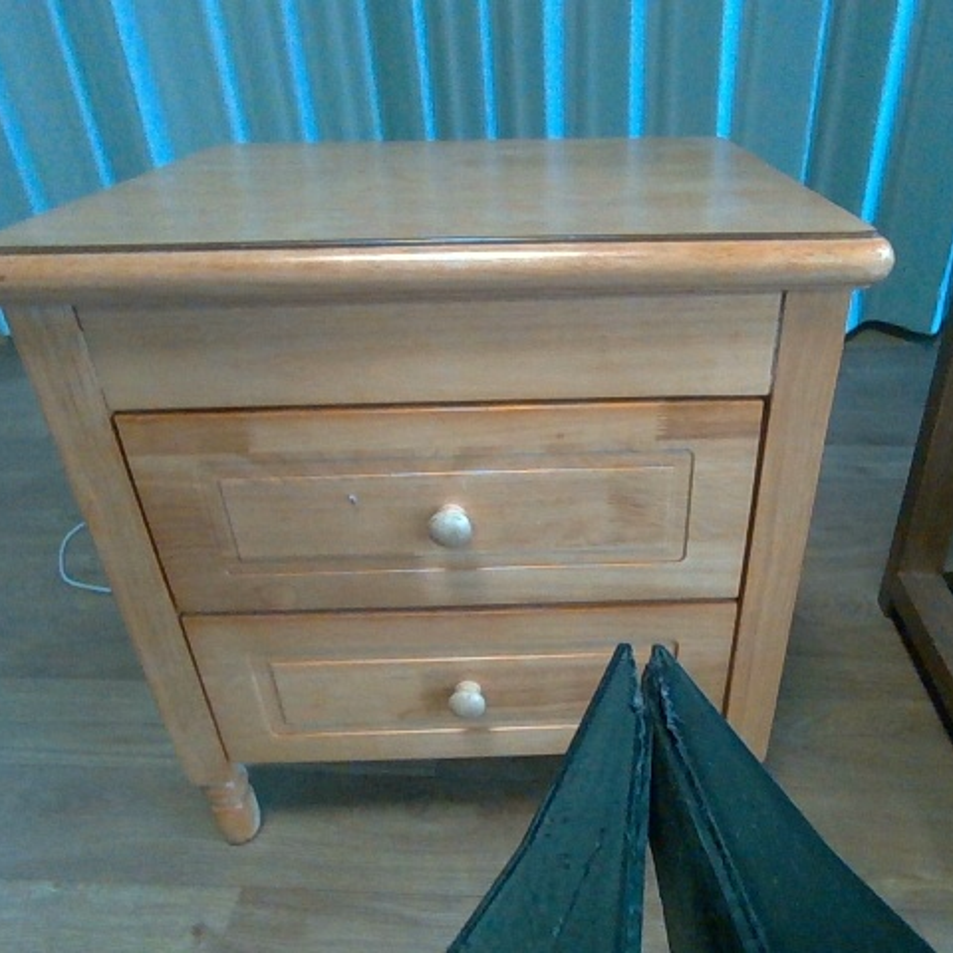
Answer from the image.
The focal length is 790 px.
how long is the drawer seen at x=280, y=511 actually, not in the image 363 mm end to end.
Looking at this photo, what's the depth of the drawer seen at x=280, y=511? Estimated at 473 mm.
